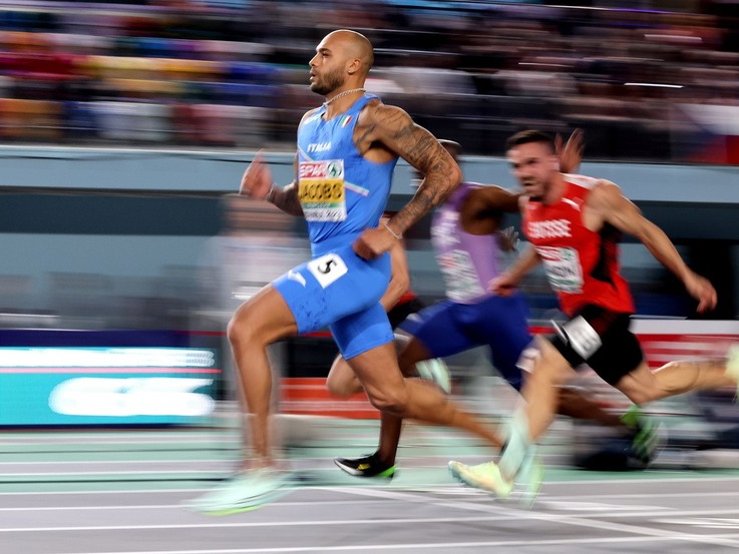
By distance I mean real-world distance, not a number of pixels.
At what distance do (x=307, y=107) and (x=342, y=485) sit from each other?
1368cm

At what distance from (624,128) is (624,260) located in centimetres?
260

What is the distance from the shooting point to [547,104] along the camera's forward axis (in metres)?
28.0

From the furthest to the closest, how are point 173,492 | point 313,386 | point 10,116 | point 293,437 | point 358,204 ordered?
1. point 10,116
2. point 313,386
3. point 293,437
4. point 173,492
5. point 358,204

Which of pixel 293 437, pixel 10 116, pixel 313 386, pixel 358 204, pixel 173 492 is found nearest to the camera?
pixel 358 204

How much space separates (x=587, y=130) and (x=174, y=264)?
5.36 m

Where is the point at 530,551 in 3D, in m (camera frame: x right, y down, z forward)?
(0.62, 1.05, 10.04)

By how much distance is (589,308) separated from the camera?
11883 mm

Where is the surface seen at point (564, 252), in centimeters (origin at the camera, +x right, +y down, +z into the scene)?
(89, -11, 1194)

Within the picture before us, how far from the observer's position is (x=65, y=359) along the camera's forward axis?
21216 mm

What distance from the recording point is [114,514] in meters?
12.1

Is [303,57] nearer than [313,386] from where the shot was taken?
No

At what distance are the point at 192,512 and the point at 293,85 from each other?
15.6 metres

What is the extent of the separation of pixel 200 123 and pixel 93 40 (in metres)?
1.44

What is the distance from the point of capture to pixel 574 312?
1203cm

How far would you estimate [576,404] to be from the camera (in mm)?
13915

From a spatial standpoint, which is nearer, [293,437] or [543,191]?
[543,191]

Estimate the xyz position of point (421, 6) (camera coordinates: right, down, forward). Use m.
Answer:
(0.59, -3.04, 29.35)

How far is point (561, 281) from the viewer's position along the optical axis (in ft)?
39.9

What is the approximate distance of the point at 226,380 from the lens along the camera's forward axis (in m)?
21.8

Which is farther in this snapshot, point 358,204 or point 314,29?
point 314,29

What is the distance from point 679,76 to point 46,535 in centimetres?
1926

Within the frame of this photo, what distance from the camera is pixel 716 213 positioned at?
102ft
